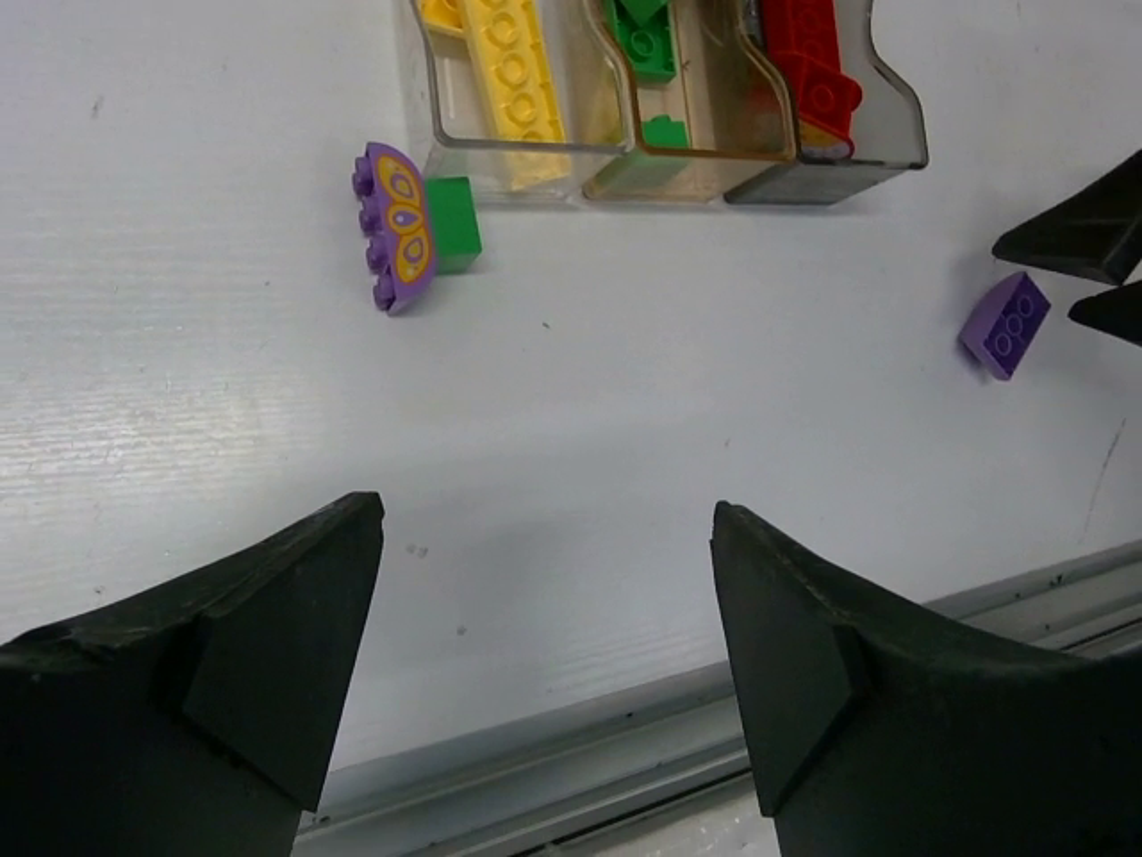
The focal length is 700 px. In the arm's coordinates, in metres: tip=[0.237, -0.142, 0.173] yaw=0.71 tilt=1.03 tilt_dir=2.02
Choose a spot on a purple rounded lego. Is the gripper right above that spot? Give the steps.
Purple rounded lego: at (1001, 329)
Spot straight below the gripper: (407, 506)
Gap right in the image ≈ 0.337 m
Gap up in the image ≈ 0.104 m
Image right, in the arm's axes = (cos(yaw), sin(yaw)) = (cos(0.71), sin(0.71)) = (0.758, 0.652)
Image up, in the arm's axes = (-sin(yaw), cos(yaw)) = (-0.652, 0.758)
Move = gap right × image right + gap up × image up = 0.337 × (0.758, 0.652) + 0.104 × (-0.652, 0.758) = (0.188, 0.299) m
New position = tip + move = (0.237, -0.142) + (0.188, 0.299) = (0.425, 0.157) m
Distance to move = √(0.188² + 0.299²) = 0.353 m
Lined up (within 0.02 m)? 0.353 ≥ 0.02, so no
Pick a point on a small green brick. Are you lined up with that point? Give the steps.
Small green brick: at (450, 195)
Spot straight below the gripper: (407, 506)
Gap right in the image ≈ 0.007 m
Gap up in the image ≈ 0.123 m
Image right, in the arm's axes = (cos(yaw), sin(yaw)) = (cos(0.71), sin(0.71)) = (0.758, 0.652)
Image up, in the arm's axes = (-sin(yaw), cos(yaw)) = (-0.652, 0.758)
Move = gap right × image right + gap up × image up = 0.007 × (0.758, 0.652) + 0.123 × (-0.652, 0.758) = (-0.075, 0.098) m
New position = tip + move = (0.237, -0.142) + (-0.075, 0.098) = (0.162, -0.044) m
Distance to move = √((-0.075)² + 0.098²) = 0.123 m
Lined up (within 0.02 m)? 0.123 ≥ 0.02, so no
